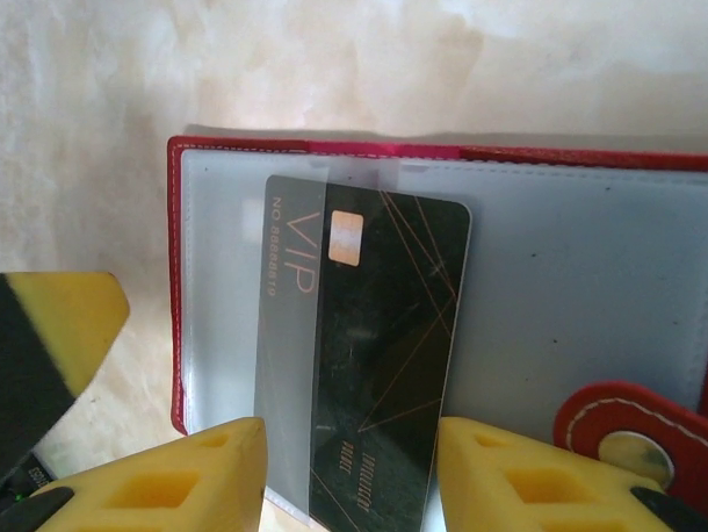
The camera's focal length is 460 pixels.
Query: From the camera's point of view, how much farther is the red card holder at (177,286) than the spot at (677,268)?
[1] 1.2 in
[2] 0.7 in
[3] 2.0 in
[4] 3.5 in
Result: 4
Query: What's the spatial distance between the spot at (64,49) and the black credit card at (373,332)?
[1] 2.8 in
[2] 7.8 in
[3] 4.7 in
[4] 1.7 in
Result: 2
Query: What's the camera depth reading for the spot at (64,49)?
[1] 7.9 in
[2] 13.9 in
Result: 1
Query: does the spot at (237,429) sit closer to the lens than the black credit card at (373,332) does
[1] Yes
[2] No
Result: 1
